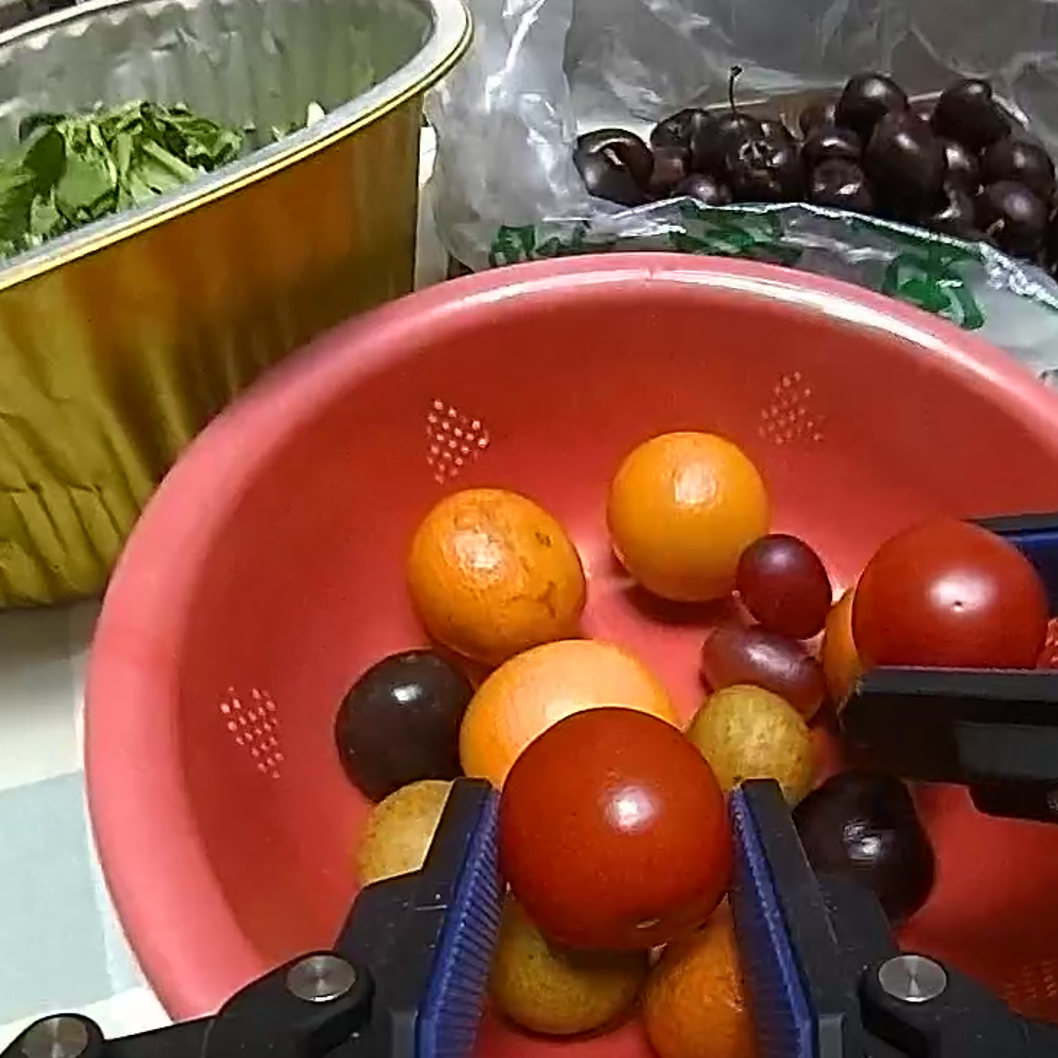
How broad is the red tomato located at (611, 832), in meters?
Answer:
0.030
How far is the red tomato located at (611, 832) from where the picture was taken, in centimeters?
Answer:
10.5
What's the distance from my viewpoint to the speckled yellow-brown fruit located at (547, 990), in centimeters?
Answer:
12.6
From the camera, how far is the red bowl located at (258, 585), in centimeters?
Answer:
14.7
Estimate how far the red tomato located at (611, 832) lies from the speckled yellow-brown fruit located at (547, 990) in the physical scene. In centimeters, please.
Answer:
4.0
